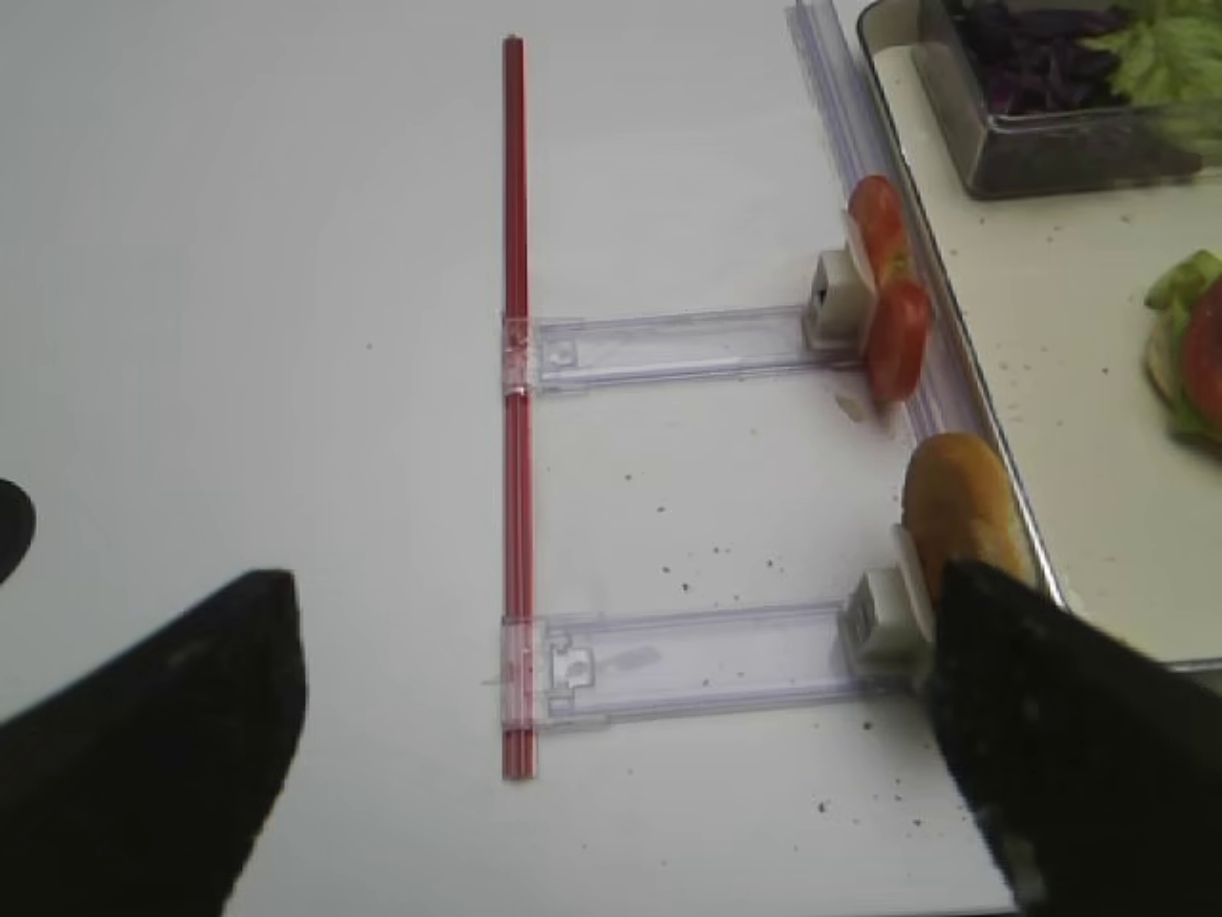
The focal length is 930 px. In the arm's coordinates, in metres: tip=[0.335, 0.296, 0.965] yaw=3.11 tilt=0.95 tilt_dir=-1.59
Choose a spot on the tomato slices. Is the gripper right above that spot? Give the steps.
Tomato slices: at (888, 291)
Spot straight below the gripper: (621, 868)
Offset right in the image ≈ 0.102 m
Offset up in the image ≈ 0.187 m
Image right, in the arm's axes = (cos(yaw), sin(yaw)) = (cos(3.11), sin(3.11)) = (-1.000, 0.032)
Image up, in the arm's axes = (-sin(yaw), cos(yaw)) = (-0.032, -1.000)
Move = offset right × image right + offset up × image up = 0.102 × (-1.000, 0.032) + 0.187 × (-0.032, -1.000) = (-0.108, -0.184) m
Target = tip + move = (0.335, 0.296) + (-0.108, -0.184) = (0.227, 0.112) m
Length of the move = √((-0.108)² + (-0.184)²) = 0.213 m
Lined up (within 0.02 m)? 0.213 ≥ 0.02, so no
